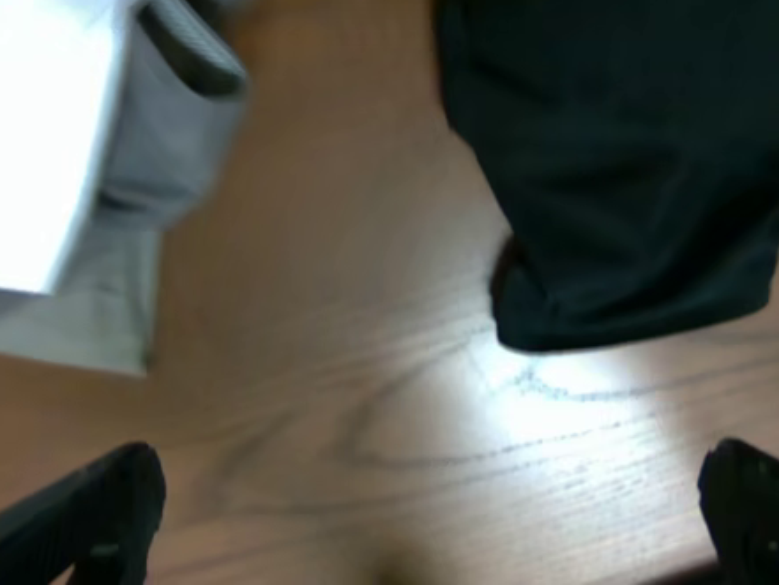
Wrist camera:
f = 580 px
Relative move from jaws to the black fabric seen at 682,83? The three-part move needed to put the fingertips on the black fabric seen at 682,83 is 122 millimeters to the right, 30 millimeters up and 221 millimeters forward.
